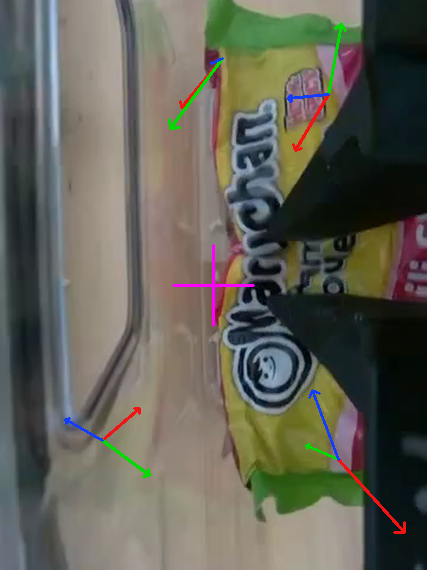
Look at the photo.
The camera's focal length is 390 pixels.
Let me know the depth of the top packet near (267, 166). 106 mm
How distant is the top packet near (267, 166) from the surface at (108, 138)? 71 mm
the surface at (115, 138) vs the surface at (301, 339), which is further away The surface at (115, 138)
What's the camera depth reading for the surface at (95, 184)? 145 mm
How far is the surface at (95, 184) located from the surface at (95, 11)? 68 mm
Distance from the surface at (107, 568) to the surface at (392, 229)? 145 mm
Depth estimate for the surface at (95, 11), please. 151 mm
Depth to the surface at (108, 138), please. 146 mm
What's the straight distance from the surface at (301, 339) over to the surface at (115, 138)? 108 mm
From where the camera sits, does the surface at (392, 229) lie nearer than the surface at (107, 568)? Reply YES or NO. YES
